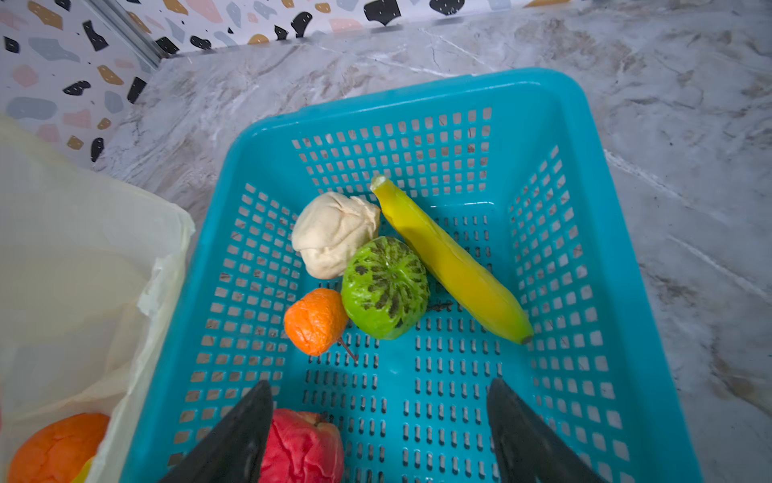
To make the yellow banana's bounding box enclose the beige knobbly ball as well, do you extend it on the left or right side? Answer: Left
Tap the yellow banana on its left side, camera view. Does the yellow banana end up farther or closer, relative to the beige knobbly ball? Answer: Farther
